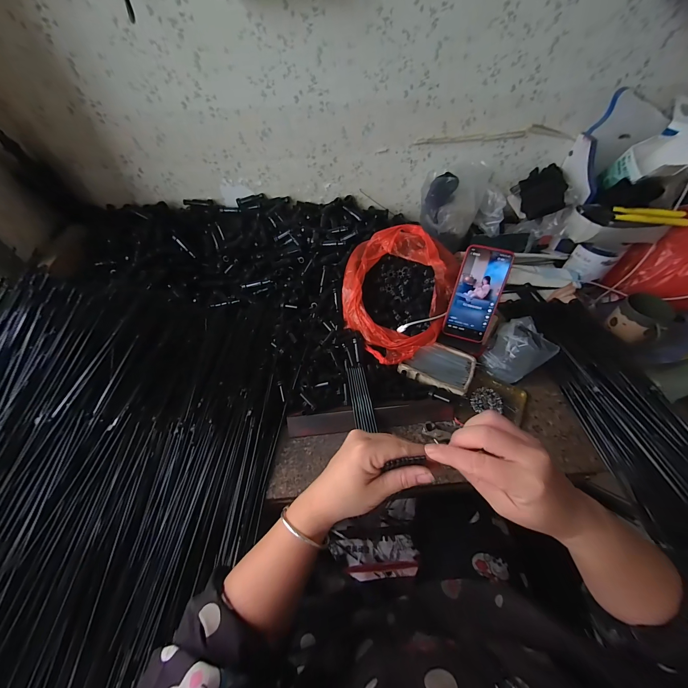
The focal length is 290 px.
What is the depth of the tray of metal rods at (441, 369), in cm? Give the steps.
Edges: (398, 365), (468, 389)
Real span across the line of sight: about 13.9 cm
Span in pixels = sqrt((468 - 398)^2 + (389 - 365)^2) = 74 px
Distance from the camera = focal length * real span / span in pixels = 290 * 13.9 / 74 = 54.5 cm
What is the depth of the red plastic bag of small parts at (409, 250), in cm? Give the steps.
Edges: (399, 224), (399, 363)
Real span across the line of sight: about 28.2 cm
Span in pixels = 363 - 224 = 139 px
Distance from the camera = focal length * real span / span in pixels = 290 * 28.2 / 139 = 58.8 cm
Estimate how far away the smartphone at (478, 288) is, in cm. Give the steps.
Edges: (491, 247), (463, 340)
Real span across the line of sight: about 17.3 cm
Span in pixels = sqrt((491 - 463)^2 + (340 - 247)^2) = 97 px
Distance from the camera = focal length * real span / span in pixels = 290 * 17.3 / 97 = 51.7 cm
